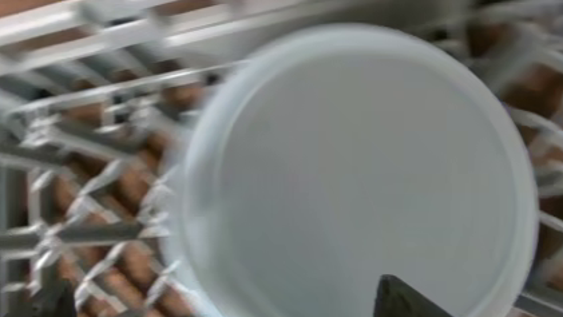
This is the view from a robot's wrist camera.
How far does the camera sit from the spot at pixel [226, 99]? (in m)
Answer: Estimated at 0.164 metres.
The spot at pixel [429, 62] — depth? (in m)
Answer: The depth is 0.168 metres.
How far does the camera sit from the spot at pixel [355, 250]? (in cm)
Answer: Looks like 16.5 centimetres.
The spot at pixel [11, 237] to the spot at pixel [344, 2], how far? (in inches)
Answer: approx 8.8 inches
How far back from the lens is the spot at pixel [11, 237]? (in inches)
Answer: About 9.1 inches from the camera.
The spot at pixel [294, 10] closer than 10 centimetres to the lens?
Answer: No.
